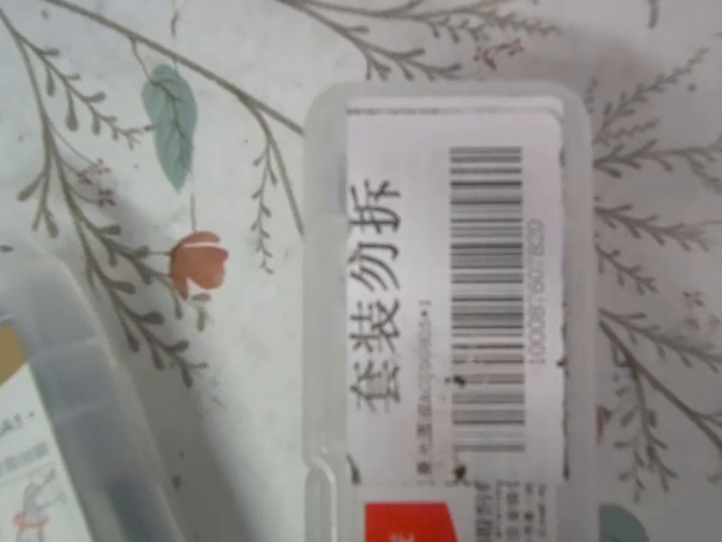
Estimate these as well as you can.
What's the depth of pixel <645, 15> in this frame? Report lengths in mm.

About 113 millimeters from the camera.

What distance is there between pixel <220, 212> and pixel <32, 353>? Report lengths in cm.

Somewhere around 3.9 centimeters.

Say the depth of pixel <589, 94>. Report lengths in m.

Depth: 0.114 meters.

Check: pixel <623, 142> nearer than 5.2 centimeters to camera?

No.

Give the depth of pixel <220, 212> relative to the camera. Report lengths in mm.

Close to 125 millimeters.

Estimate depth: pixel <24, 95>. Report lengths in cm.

About 13.5 centimeters.

